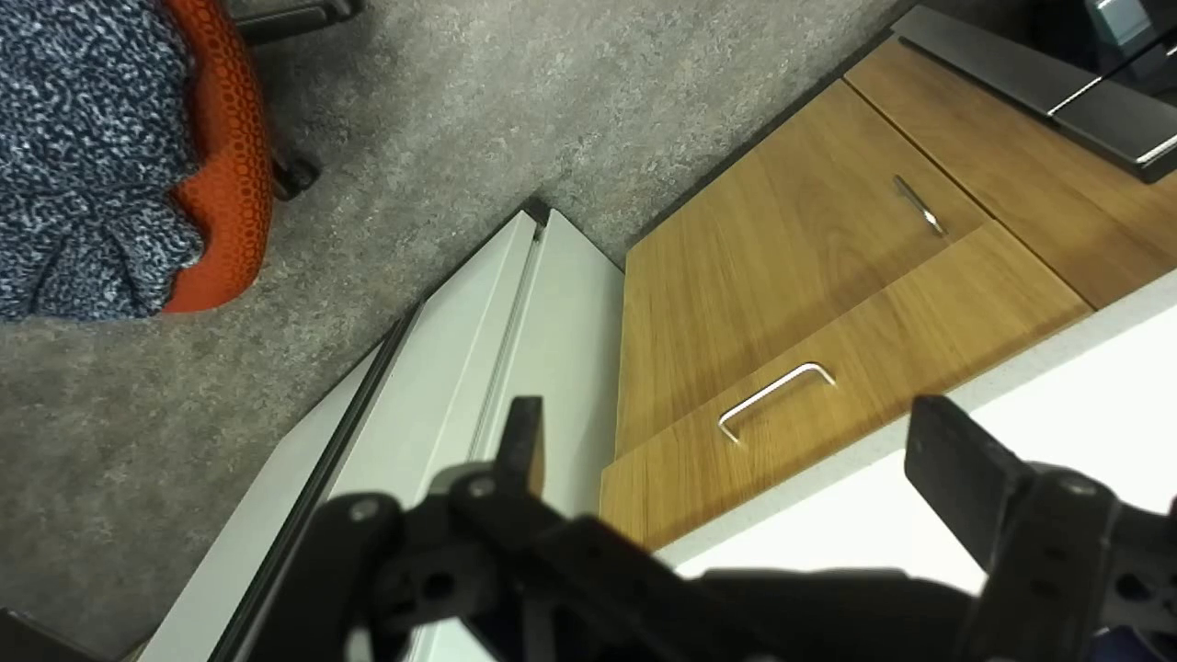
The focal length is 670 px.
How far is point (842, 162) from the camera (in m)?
0.85
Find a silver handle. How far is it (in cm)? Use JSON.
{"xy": [786, 378], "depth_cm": 61.9}
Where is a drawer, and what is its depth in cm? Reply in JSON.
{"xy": [966, 311], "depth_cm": 51.5}
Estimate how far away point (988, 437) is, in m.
0.13
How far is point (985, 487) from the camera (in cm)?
12.8
